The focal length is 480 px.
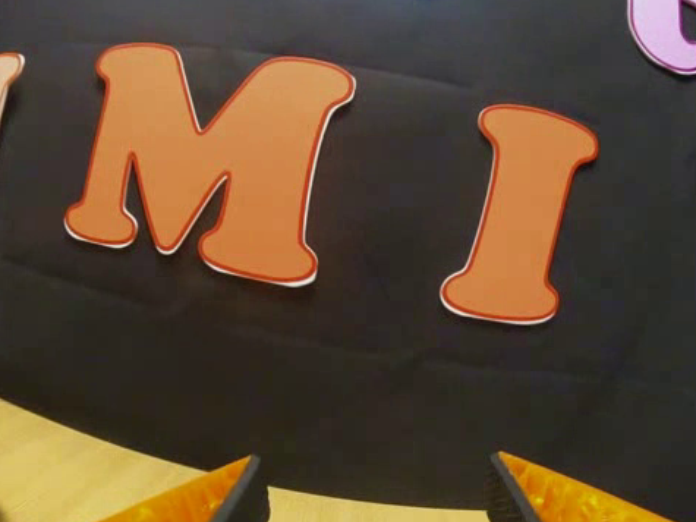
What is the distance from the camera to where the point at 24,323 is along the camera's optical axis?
601mm

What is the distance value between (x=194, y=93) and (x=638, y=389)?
745 mm

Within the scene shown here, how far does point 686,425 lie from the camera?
0.546 m

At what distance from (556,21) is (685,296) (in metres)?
0.462

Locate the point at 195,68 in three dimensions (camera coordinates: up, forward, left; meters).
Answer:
(0.276, 0.533, 0.196)

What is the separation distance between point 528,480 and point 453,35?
562mm

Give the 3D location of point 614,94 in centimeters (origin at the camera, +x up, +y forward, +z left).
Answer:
(24.8, 51.2, -34.6)

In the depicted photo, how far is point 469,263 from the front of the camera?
0.543m

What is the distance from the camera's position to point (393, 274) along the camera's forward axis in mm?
549

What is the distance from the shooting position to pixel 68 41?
1.788 ft

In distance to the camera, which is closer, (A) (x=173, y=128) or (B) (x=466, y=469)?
(A) (x=173, y=128)

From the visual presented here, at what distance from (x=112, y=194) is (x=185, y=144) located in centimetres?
12.5

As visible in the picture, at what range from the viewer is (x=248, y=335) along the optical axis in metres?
0.573

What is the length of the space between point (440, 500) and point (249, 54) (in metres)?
0.755

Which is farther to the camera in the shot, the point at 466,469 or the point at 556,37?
the point at 466,469

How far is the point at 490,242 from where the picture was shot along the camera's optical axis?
0.539 m

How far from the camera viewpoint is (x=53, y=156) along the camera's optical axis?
0.556 m

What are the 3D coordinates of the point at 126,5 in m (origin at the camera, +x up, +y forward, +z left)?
(0.420, 0.539, 0.329)

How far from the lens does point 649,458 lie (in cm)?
55.9

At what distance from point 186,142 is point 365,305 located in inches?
12.28
